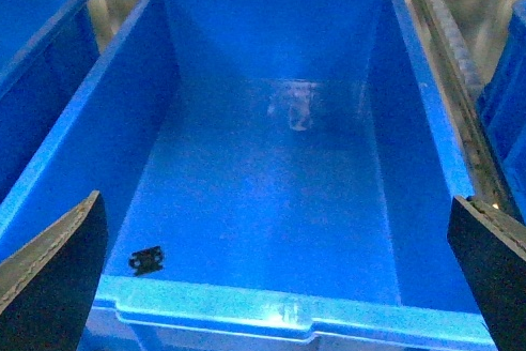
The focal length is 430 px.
(1) How far forward until the jaws are level with the box at column 274, row 313?
Solution: 0.079 metres
